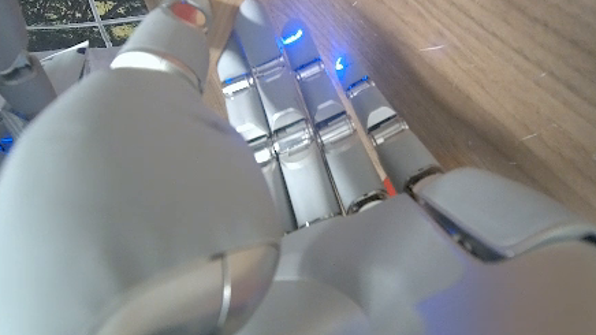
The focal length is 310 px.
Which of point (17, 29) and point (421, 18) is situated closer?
point (17, 29)

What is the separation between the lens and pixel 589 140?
0.126 meters

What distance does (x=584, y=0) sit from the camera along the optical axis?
11.6 cm

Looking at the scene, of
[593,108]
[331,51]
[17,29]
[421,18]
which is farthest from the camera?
[331,51]

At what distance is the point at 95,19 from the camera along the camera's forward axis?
798 millimetres

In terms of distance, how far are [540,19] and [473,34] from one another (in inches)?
1.18

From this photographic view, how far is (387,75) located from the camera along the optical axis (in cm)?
20.9

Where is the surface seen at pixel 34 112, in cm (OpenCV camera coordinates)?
(-14.2, -2.8, 17.1)

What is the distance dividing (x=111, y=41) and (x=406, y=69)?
80.7 cm

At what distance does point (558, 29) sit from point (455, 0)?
51mm

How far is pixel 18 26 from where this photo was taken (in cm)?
14.3

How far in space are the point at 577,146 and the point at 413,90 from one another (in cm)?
8.9

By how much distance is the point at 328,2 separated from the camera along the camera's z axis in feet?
0.787

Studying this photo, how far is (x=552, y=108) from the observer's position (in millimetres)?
134

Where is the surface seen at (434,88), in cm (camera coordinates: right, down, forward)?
(8.4, -4.5, 18.2)

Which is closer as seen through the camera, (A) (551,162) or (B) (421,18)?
(A) (551,162)

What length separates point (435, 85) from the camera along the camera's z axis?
0.592 ft

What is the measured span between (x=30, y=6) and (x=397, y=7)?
0.962m

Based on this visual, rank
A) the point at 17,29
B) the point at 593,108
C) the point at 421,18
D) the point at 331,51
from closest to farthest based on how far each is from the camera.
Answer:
the point at 593,108, the point at 17,29, the point at 421,18, the point at 331,51

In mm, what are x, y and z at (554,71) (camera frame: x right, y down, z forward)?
(115, -40, 130)

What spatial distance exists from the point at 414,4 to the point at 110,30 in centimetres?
85.6

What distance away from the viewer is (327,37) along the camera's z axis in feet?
0.825

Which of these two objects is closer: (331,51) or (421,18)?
(421,18)
